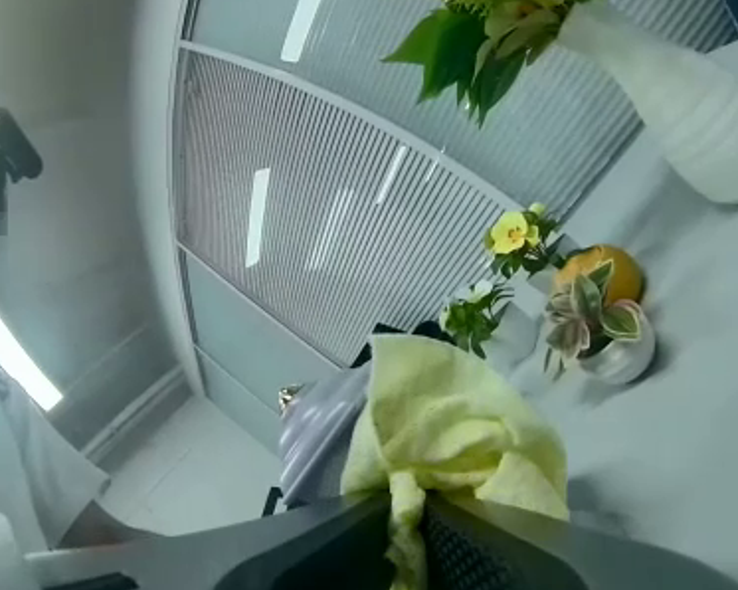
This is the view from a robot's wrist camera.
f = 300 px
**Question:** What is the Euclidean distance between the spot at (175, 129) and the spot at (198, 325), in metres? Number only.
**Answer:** 1.47

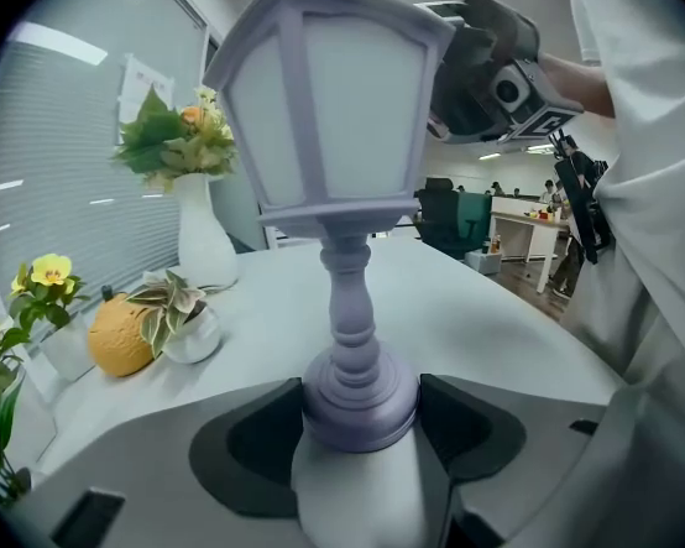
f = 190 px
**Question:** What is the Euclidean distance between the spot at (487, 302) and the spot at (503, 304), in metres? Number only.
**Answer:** 0.02

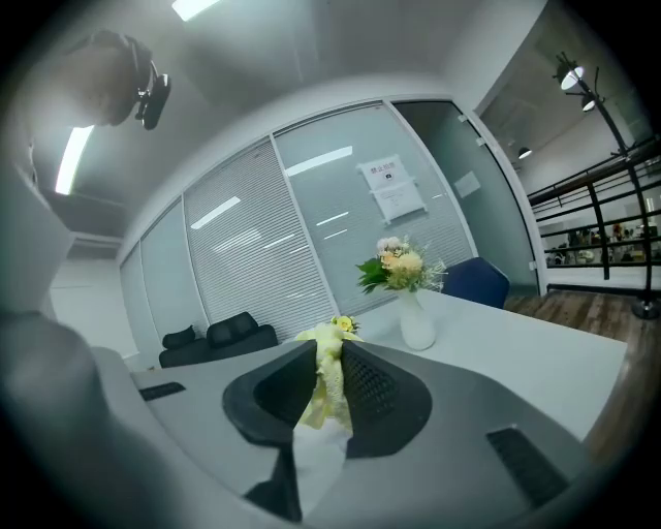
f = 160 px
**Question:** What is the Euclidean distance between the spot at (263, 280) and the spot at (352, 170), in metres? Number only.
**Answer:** 1.05

